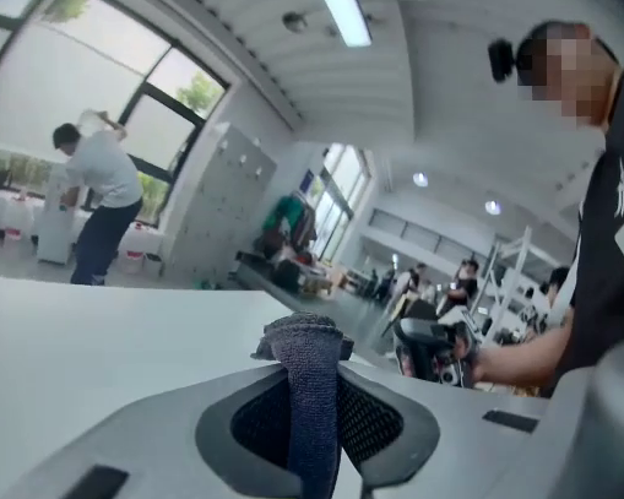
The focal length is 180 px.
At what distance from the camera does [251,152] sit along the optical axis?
2.245 metres

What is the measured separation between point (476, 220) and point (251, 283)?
23.357 feet

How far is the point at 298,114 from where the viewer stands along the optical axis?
303.1 cm

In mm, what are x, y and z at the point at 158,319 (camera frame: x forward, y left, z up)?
(282, 298, -129)

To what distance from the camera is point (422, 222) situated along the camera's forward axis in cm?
594.4

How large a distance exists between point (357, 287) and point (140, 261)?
19.163ft

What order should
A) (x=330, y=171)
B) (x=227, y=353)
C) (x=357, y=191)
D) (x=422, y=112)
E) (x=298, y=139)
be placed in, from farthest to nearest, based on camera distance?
(x=357, y=191) → (x=330, y=171) → (x=298, y=139) → (x=422, y=112) → (x=227, y=353)

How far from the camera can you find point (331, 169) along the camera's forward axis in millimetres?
5240

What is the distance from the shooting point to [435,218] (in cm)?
577.3

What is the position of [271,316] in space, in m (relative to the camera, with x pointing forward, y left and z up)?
(0.554, 0.128, -0.213)

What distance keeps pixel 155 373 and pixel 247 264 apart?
319.9cm

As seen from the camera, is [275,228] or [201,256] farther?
[275,228]

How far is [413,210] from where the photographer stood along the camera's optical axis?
6139mm

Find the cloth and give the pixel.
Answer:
(309, 416)

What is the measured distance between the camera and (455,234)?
17.753ft

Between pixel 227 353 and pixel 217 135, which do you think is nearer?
pixel 227 353

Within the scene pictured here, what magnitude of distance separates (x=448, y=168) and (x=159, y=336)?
2922mm

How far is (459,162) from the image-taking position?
6.373 ft
